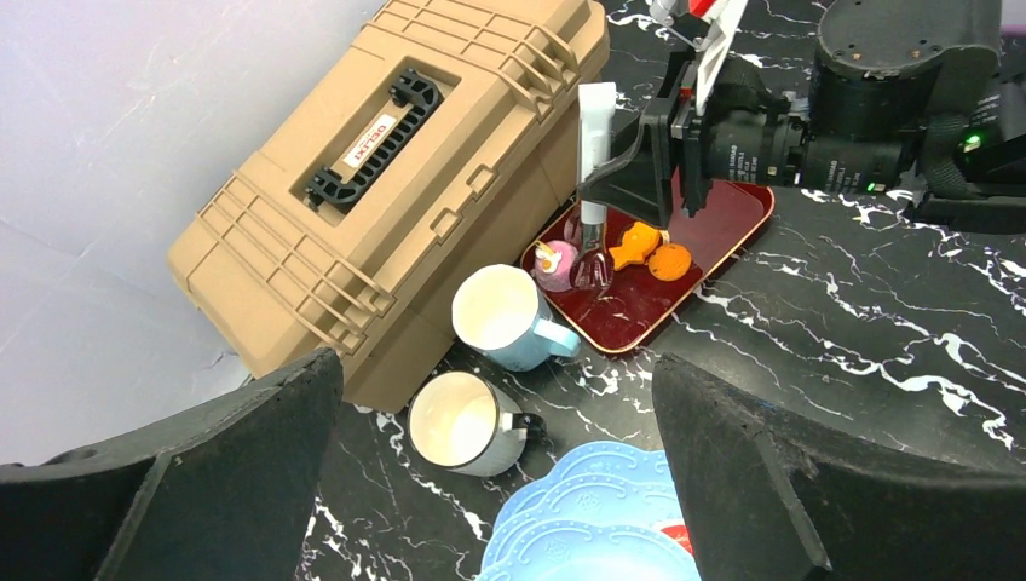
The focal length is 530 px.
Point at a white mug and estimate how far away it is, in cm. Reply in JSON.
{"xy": [472, 429], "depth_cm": 45.5}
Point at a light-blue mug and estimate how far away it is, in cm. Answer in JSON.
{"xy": [503, 323], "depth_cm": 46.5}
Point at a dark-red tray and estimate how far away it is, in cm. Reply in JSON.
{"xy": [614, 320], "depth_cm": 54.2}
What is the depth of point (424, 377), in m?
0.580
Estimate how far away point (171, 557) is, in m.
0.073
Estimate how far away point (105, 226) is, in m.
0.513
